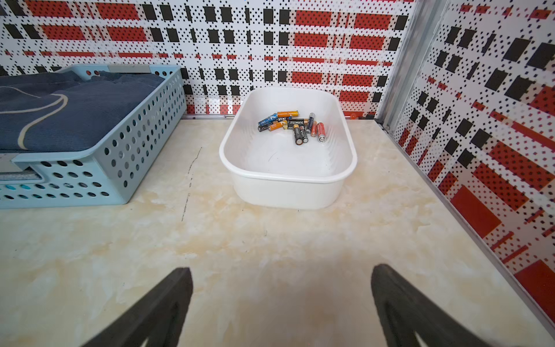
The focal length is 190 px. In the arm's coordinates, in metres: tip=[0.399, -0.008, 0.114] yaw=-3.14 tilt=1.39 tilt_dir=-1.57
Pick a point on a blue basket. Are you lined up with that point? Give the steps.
Blue basket: pixel (95, 176)
Spot straight below the gripper: (277, 345)
Gap right in the image ≈ -0.205 m
Gap up in the image ≈ 0.120 m
Image right, in the arm's axes = (cos(yaw), sin(yaw)) = (cos(-3.14), sin(-3.14)) = (-1.000, -0.002)
Image up, in the arm's axes = (-sin(yaw), cos(yaw)) = (0.002, -1.000)
Move = gap right * image right + gap up * image up = -0.205 * (-1.000, -0.002) + 0.120 * (0.002, -1.000) = (0.205, -0.120) m
New position = tip + move = (0.399, -0.008) + (0.205, -0.120) = (0.604, -0.128) m
Length of the move = sqrt(0.205^2 + (-0.120)^2) = 0.238 m
Lined up (within 0.02 m)? 0.238 >= 0.02, so no
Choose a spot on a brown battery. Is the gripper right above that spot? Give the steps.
Brown battery: pixel (321, 130)
Spot straight below the gripper: (277, 345)
Gap right in the image ≈ 0.079 m
Gap up in the image ≈ 0.302 m
Image right, in the arm's axes = (cos(yaw), sin(yaw)) = (cos(-3.14), sin(-3.14)) = (-1.000, -0.002)
Image up, in the arm's axes = (-sin(yaw), cos(yaw)) = (0.002, -1.000)
Move = gap right * image right + gap up * image up = 0.079 * (-1.000, -0.002) + 0.302 * (0.002, -1.000) = (-0.078, -0.302) m
New position = tip + move = (0.399, -0.008) + (-0.078, -0.302) = (0.321, -0.310) m
Length of the move = sqrt((-0.078)^2 + (-0.302)^2) = 0.312 m
Lined up (within 0.02 m)? 0.312 >= 0.02, so no
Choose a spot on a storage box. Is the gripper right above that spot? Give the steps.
Storage box: pixel (264, 177)
Spot straight below the gripper: (277, 345)
Gap right in the image ≈ -0.017 m
Gap up in the image ≈ 0.119 m
Image right, in the arm's axes = (cos(yaw), sin(yaw)) = (cos(-3.14), sin(-3.14)) = (-1.000, -0.002)
Image up, in the arm's axes = (-sin(yaw), cos(yaw)) = (0.002, -1.000)
Move = gap right * image right + gap up * image up = -0.017 * (-1.000, -0.002) + 0.119 * (0.002, -1.000) = (0.017, -0.119) m
New position = tip + move = (0.399, -0.008) + (0.017, -0.119) = (0.416, -0.127) m
Length of the move = sqrt(0.017^2 + (-0.119)^2) = 0.120 m
Lined up (within 0.02 m)? 0.120 >= 0.02, so no
